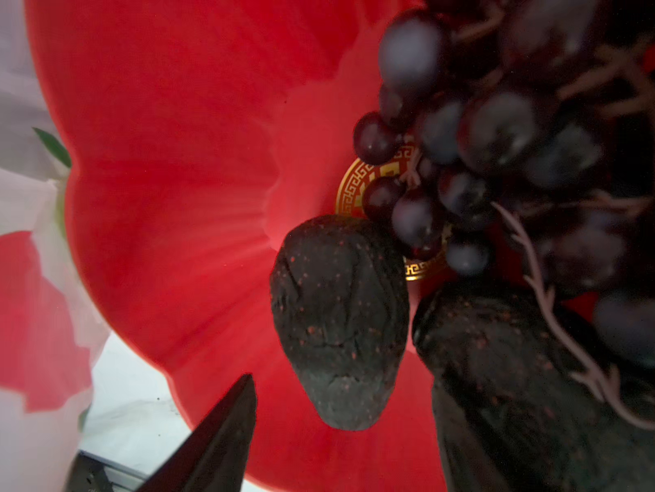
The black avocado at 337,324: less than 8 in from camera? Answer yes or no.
Yes.
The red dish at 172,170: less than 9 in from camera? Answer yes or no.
Yes.
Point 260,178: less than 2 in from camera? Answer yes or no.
No.
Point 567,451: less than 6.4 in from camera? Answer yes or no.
Yes.
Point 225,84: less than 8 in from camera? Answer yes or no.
Yes.
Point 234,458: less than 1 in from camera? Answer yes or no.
No.
